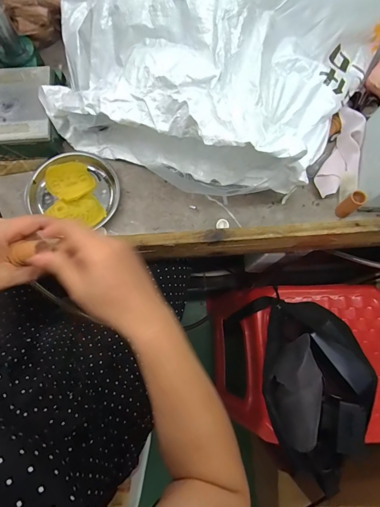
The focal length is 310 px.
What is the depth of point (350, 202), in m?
0.427
